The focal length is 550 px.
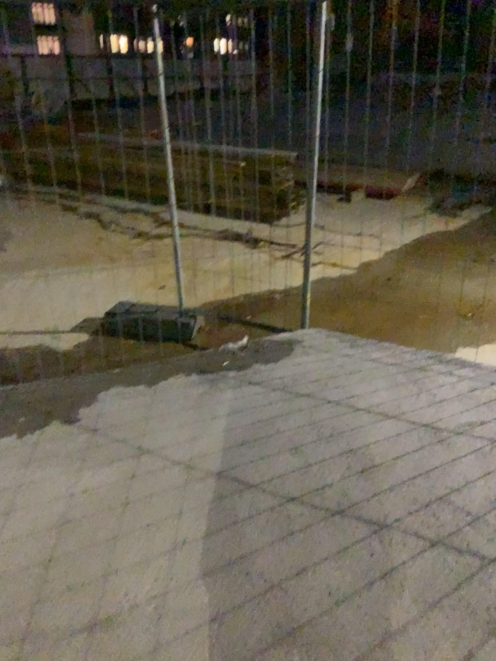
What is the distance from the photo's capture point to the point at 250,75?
2.89m

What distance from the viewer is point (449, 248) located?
275 cm

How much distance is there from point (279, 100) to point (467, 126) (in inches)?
36.0

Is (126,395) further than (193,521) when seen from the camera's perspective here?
Yes

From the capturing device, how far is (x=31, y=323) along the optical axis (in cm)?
396

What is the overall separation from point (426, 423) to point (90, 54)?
84.7 inches

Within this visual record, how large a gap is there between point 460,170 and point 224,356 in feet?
4.87

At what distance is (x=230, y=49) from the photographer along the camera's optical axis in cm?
291

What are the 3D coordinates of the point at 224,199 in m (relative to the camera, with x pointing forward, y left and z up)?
(3.20, 0.13, 0.73)

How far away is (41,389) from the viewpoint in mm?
2793

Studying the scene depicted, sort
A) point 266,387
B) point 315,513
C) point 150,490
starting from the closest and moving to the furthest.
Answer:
point 315,513
point 150,490
point 266,387

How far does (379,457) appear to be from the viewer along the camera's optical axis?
211 centimetres

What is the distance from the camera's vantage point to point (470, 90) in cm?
239

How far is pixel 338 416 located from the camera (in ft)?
7.84

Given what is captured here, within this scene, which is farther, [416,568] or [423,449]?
[423,449]

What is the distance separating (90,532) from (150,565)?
28cm

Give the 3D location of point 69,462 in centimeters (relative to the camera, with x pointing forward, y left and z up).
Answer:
(224, 72, -57)

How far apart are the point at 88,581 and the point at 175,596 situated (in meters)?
0.29

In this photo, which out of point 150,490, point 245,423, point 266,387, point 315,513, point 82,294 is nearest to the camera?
point 315,513

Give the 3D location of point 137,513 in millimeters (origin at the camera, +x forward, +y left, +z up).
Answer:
(1941, 389, -674)

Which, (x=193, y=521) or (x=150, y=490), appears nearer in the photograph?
(x=193, y=521)

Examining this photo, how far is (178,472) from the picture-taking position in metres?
2.13

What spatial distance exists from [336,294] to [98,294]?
1858 millimetres
